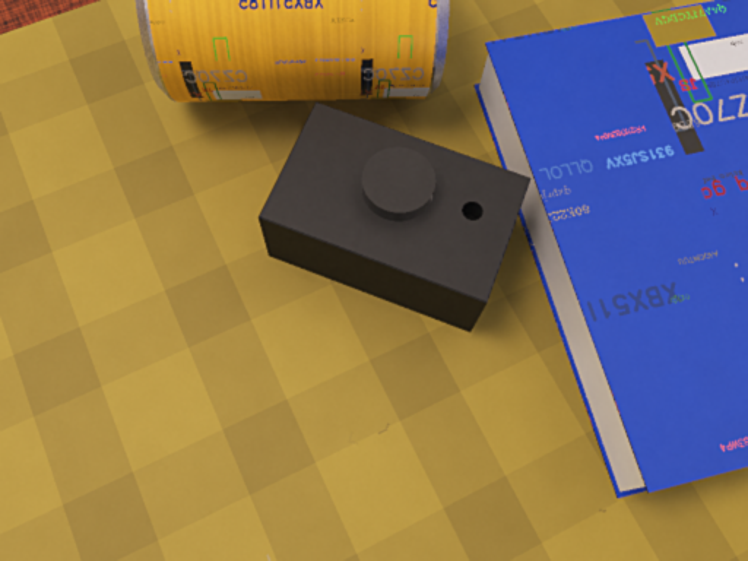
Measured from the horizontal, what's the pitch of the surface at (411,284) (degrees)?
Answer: about 90°
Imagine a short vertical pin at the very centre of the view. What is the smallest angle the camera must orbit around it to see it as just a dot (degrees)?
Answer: about 21°
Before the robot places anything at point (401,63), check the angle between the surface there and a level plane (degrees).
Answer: about 76°
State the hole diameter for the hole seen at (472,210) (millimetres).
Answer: about 8 mm
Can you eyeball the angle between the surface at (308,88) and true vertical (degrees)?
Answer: about 9°
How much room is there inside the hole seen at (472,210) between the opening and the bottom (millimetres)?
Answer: about 11 mm
